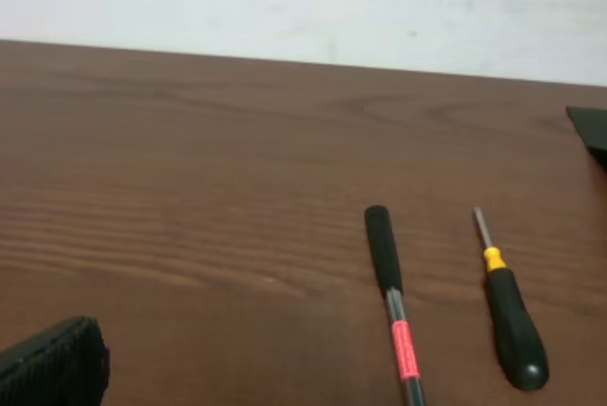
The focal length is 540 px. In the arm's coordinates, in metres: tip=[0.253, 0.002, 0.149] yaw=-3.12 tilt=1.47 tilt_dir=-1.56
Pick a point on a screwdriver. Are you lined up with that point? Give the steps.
Screwdriver: pixel (519, 344)
Spot straight below the gripper: below the picture
Error right in the picture ≈ 0.090 m
Error up in the picture ≈ 0.124 m
Picture right, in the arm's axes = (cos(yaw), sin(yaw)) = (cos(-3.12), sin(-3.12)) = (-1.000, -0.022)
Picture up, in the arm's axes = (-sin(yaw), cos(yaw)) = (0.022, -1.000)
Move = error right * picture right + error up * picture up = 0.090 * (-1.000, -0.022) + 0.124 * (0.022, -1.000) = (-0.087, -0.126) m
Target = tip + move = (0.253, 0.002) + (-0.087, -0.126) = (0.166, -0.124) m
Length of the move = sqrt((-0.087)^2 + (-0.126)^2) = 0.153 m
Lined up (within 0.02 m)? 0.153 >= 0.02, so no
